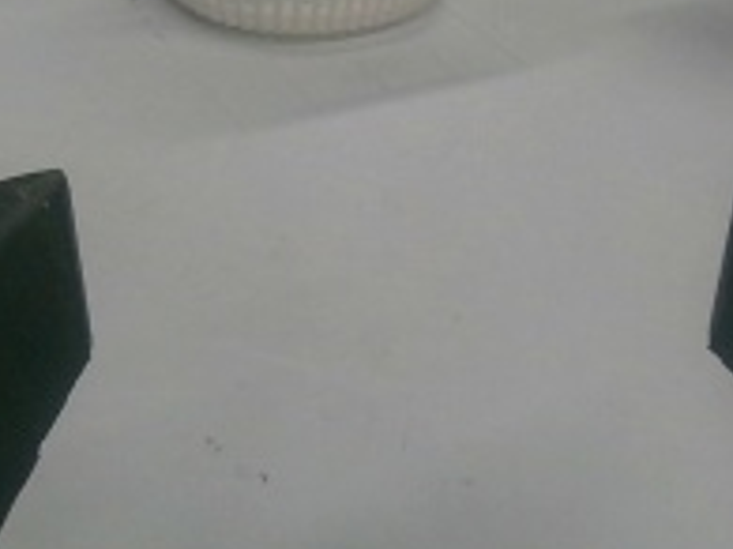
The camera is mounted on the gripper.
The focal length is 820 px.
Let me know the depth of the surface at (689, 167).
approx. 28.3 centimeters

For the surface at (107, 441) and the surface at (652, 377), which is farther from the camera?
the surface at (652, 377)

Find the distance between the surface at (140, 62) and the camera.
approx. 28.9 centimeters

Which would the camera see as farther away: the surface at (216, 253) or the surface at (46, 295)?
the surface at (216, 253)

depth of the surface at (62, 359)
approx. 9.4 centimeters

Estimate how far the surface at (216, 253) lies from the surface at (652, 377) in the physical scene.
approx. 11.9 centimeters

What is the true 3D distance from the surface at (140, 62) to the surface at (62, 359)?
approx. 21.8 centimeters

